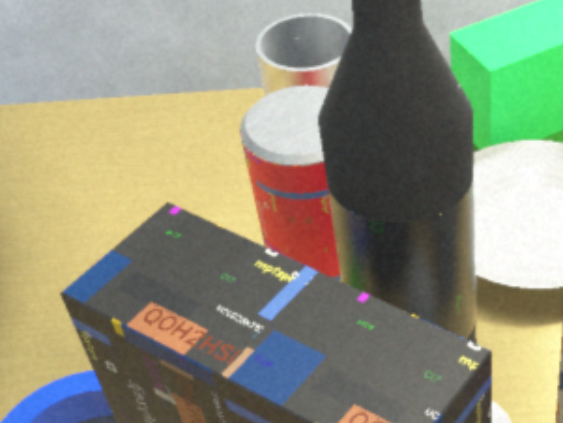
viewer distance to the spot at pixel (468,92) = 78.0cm
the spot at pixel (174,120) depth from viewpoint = 86.5cm
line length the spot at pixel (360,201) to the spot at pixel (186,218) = 10.0cm
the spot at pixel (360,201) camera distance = 53.4cm
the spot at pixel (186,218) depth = 47.1cm
